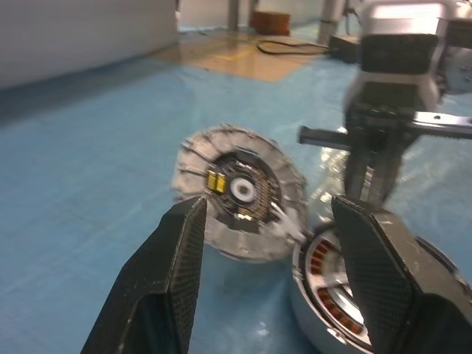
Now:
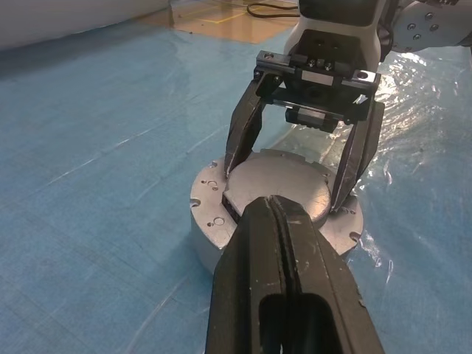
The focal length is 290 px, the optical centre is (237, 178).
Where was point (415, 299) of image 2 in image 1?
out of view
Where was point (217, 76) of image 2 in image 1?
[241, 116]
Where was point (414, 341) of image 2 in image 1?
out of view
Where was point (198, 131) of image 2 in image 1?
hidden
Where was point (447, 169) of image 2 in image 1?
out of view
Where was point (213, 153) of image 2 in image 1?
hidden
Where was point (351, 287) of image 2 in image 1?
on the gripper
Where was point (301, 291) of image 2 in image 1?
on the gripper
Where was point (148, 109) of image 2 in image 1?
[177, 152]
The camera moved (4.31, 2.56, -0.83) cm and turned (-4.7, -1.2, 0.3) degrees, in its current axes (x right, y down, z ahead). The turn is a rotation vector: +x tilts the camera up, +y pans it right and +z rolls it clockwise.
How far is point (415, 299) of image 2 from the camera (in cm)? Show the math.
In image 1: out of view, so can't triangulate
Depth ≈ 16.2 cm
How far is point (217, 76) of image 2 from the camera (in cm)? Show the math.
In image 1: (241, 116)
Lens distortion: small
With the camera's turn undone = (241, 116) rotated by (4.7, 1.2, -0.3) degrees = (247, 91)
Disparity in x = 247 − 217 = 30 px
Pixels from centre = 247 − 237 = 10 px
Depth = (focal length × move right − pixels from centre × move ahead) / disparity = (290 × 4.31 − 10 × (-0.83)) / 30 = (1249.9 − (-8.3)) / 30 = 1258.2 / 30 = 41.9 cm
